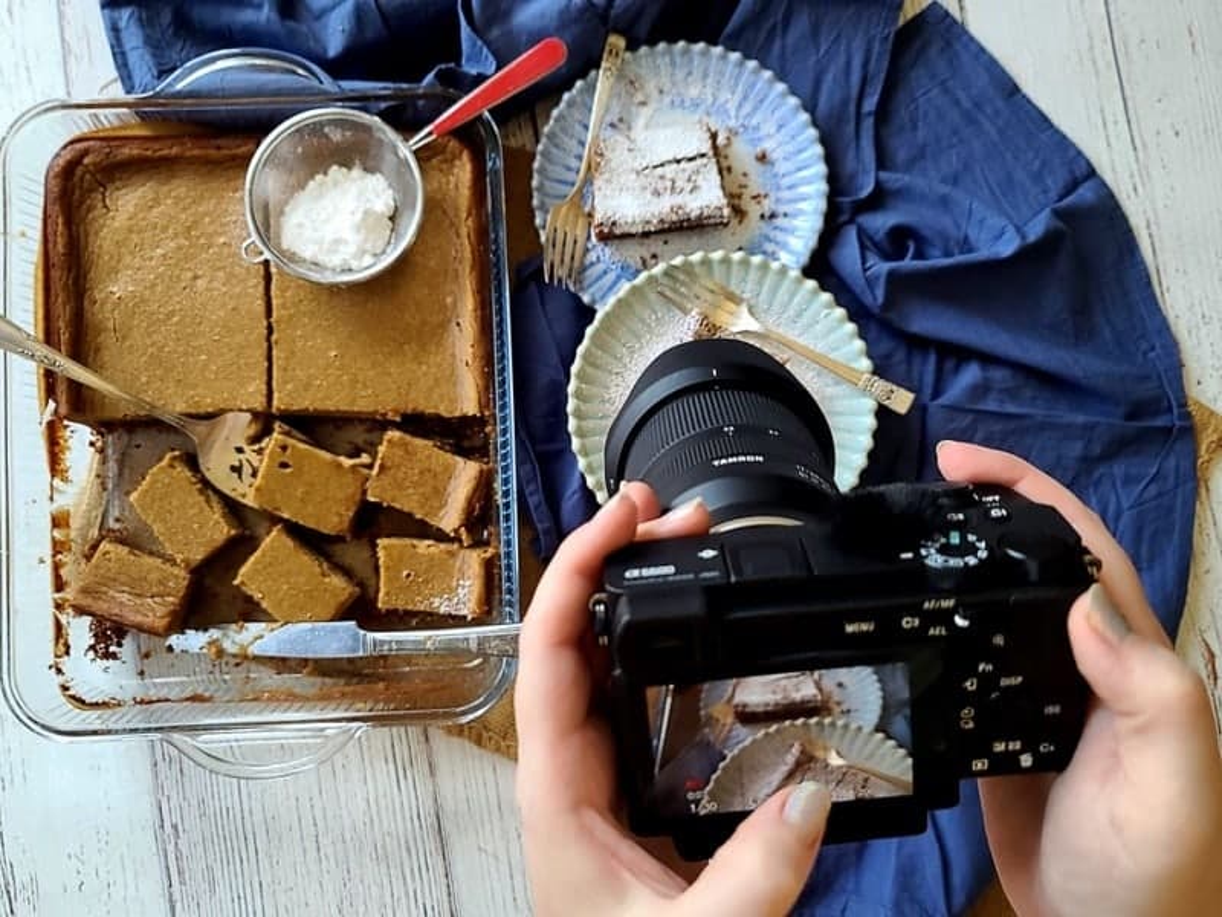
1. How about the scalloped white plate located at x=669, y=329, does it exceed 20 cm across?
Nope
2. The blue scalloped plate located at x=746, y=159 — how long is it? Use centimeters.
13.9
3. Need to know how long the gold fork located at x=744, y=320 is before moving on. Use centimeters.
13.3
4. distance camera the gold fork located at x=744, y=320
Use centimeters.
89.9
